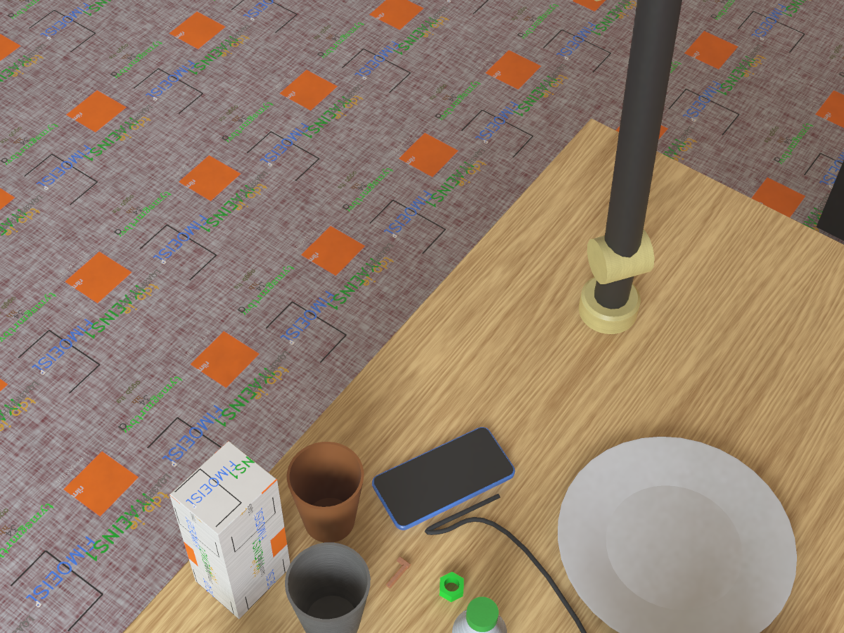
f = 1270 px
From the camera's point of view, which is nearer: the plate seen at <676, 540> or the box seen at <233, 528>?
Answer: The box.
Say which is nearer to the lens: pixel <668, 9> or pixel <35, 378>.
Answer: Pixel <668, 9>.
I want to know how far pixel <394, 569> is from the camera.
Answer: 1.39 meters.
What distance is the hex key seen at <399, 572> from the camera at?
Answer: 1.38 meters.
Which of these is closer to the viewer: pixel <726, 475> or pixel <180, 541>?
Answer: Pixel <726, 475>.
How far from the camera would you say pixel <321, 424> is?
Answer: 1.49 meters.
